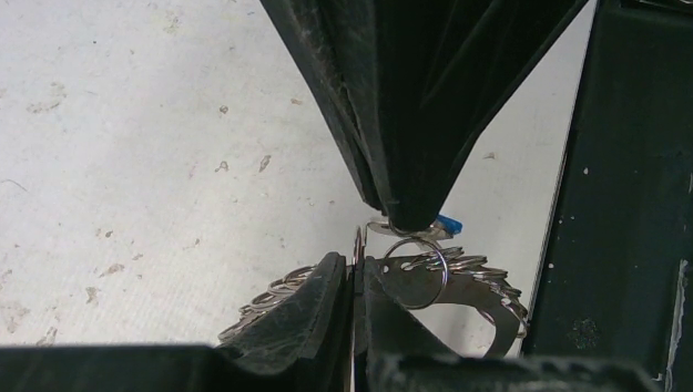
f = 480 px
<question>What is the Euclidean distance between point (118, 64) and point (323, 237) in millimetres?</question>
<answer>175 millimeters.</answer>
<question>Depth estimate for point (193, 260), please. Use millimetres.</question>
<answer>255 millimeters.</answer>
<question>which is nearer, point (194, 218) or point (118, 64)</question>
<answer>Point (194, 218).</answer>
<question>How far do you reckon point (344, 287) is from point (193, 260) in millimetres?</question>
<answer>155 millimeters.</answer>
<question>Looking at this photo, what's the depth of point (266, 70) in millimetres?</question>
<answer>295 millimeters.</answer>
